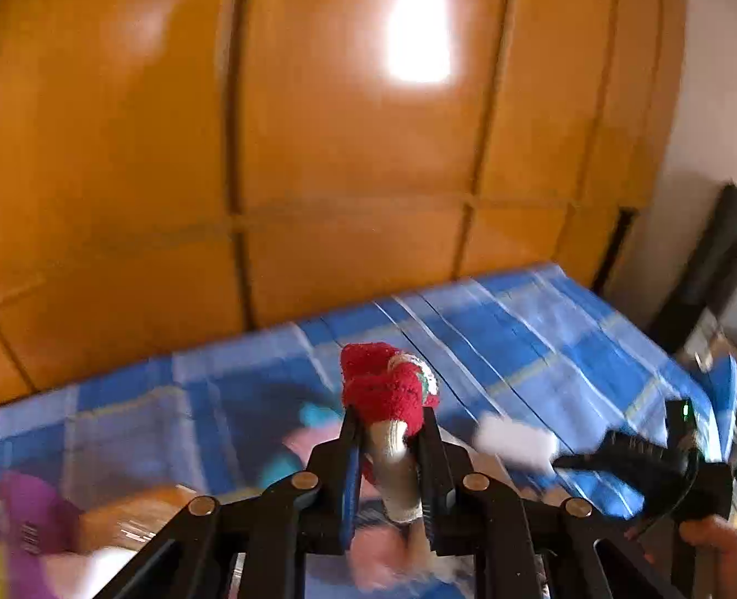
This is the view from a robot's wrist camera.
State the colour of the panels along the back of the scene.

Orange-brown

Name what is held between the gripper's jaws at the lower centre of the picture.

It is a small knitted or fabric item with a red top and a whitish lower part.

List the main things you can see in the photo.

In view are orange-brown wooden panels, a blue plaid cloth, a black gripper holding a red and white fabric item, a second black device, part of a hand, and assorted blurry objects.

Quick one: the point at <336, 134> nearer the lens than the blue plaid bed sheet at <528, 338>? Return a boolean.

true

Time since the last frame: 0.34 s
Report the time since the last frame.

The time since the last frame is 0.34 s.

